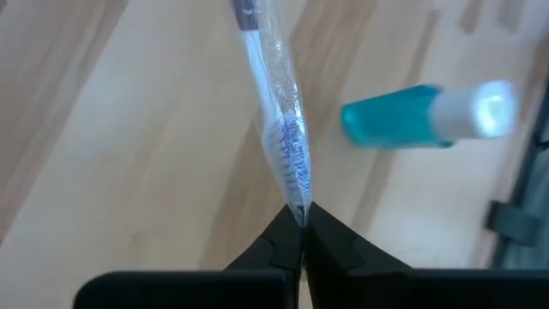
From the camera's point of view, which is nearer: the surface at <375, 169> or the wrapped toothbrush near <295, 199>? The wrapped toothbrush near <295, 199> is closer.
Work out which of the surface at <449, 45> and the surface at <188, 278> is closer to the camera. The surface at <188, 278>, it seems.
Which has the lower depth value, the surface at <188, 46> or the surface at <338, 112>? the surface at <188, 46>
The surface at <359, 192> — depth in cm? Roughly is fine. Somewhere near 19 cm.
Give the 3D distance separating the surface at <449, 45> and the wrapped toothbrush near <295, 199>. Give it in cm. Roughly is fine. Somewhere around 20 cm.
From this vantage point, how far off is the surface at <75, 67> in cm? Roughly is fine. Depth: 14 cm.
